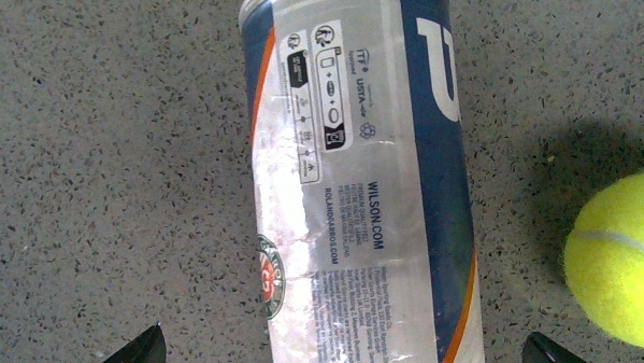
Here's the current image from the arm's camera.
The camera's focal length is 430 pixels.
1. Under 28 centimeters from my fingertips to the ball? Yes or no?
Yes
2. What's the remaining forward stroke to the can? Measure in cm. Tell me briefly.
3.3 centimeters ahead.
3. How far do I shift left or right to line up with the can? Measure in cm. Tell me briefly.
Probably 1.2 centimeters right.
4. How much higher or lower than the tool line is the can, as seen by the wrist camera? Measure in cm. Tell me briefly.
Go 0.2 centimeters up.
